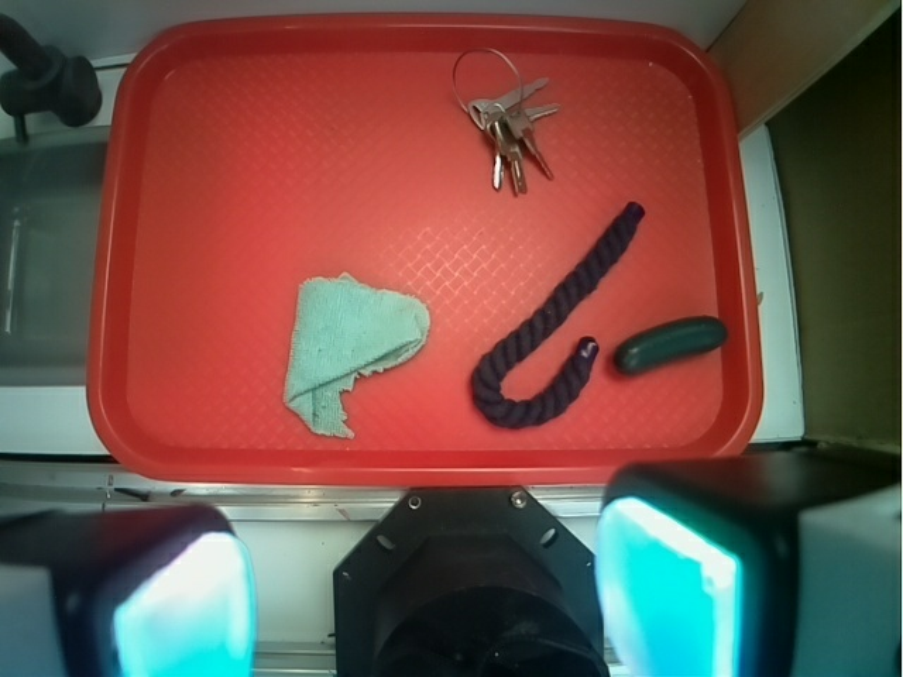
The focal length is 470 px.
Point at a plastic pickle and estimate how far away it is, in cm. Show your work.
Pixel: (672, 344)
Endpoints: (613, 361), (725, 326)
Size in the image = sqrt((725 - 613)^2 + (361 - 326)^2) = 117 px
Real size: about 7.7 cm
Distance from the camera = focal length * real size / size in the image = 470 * 7.7 / 117 = 30.9 cm
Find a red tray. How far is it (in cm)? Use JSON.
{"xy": [213, 169], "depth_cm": 30.7}
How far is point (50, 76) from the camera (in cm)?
28.2
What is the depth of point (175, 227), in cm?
30.3
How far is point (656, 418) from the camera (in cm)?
29.5
